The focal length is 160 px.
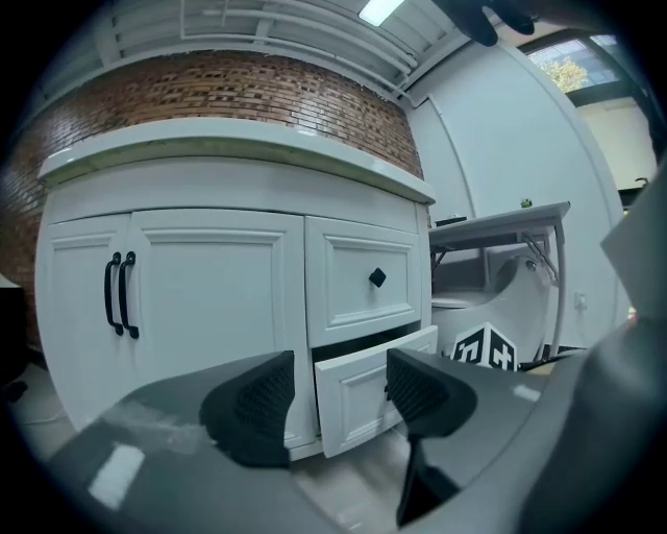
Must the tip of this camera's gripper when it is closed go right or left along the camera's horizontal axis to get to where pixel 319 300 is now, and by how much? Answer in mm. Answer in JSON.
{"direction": "left", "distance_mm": 34}

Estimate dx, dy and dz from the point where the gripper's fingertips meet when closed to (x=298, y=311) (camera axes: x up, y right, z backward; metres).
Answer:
(-0.012, -0.065, -0.125)

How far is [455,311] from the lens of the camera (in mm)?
495

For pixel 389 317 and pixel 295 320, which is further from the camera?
pixel 389 317

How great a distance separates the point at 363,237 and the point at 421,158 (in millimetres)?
1405

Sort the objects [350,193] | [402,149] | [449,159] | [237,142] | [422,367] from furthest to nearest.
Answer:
[402,149], [449,159], [350,193], [237,142], [422,367]

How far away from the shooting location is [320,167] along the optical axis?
0.819 feet

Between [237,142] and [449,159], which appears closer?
[237,142]

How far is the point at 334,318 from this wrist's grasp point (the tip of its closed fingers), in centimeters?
15.5

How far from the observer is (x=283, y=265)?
0.229 metres

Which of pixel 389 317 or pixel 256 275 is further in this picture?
pixel 389 317

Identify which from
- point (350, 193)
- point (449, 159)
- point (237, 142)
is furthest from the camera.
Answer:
point (449, 159)

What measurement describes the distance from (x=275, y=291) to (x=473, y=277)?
1175mm

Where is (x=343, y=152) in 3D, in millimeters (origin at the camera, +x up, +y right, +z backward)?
(205, 14, -241)

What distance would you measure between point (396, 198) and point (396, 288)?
0.684 feet

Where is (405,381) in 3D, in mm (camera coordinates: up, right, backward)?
(-59, 37, -68)

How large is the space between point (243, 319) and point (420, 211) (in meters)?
0.457

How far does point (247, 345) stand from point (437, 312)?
0.646m

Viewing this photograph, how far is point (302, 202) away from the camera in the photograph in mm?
245

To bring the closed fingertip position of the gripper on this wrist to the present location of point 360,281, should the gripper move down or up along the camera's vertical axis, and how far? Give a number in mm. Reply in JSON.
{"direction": "up", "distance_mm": 31}

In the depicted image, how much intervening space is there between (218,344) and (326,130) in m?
1.121

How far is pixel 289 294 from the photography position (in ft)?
0.756

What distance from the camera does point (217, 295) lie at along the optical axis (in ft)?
0.612

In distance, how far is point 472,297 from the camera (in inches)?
21.23

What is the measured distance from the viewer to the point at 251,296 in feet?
0.680

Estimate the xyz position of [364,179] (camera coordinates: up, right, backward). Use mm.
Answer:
(179, 58, -290)

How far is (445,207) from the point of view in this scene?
39.22 inches
